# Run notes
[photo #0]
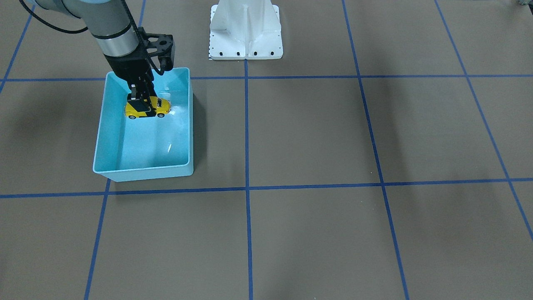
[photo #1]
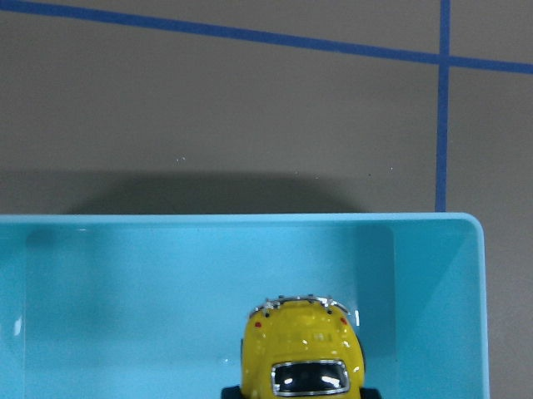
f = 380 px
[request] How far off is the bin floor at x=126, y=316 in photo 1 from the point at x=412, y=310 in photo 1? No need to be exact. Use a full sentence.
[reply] The actual distance between the point at x=412, y=310 in photo 1 and the bin floor at x=126, y=316 in photo 1 is close to 23 cm.
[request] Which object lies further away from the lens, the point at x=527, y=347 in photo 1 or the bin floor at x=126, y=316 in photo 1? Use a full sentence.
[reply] Seen from the camera, of the point at x=527, y=347 in photo 1 and the bin floor at x=126, y=316 in photo 1 the further one is the point at x=527, y=347 in photo 1.
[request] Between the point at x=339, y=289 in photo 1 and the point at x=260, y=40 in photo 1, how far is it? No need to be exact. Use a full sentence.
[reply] The Euclidean distance from the point at x=260, y=40 in photo 1 to the point at x=339, y=289 in photo 1 measures 22 cm.
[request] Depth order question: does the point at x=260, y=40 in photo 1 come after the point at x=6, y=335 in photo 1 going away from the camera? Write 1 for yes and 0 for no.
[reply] 1
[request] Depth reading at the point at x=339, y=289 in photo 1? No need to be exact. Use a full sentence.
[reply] The point at x=339, y=289 in photo 1 sits 33 cm from the camera.
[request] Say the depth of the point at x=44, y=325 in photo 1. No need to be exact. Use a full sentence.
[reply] Judging by eye, the point at x=44, y=325 in photo 1 is 29 cm from the camera.
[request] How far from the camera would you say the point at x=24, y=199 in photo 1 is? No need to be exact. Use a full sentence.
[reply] The scene depth at the point at x=24, y=199 in photo 1 is 30 cm.
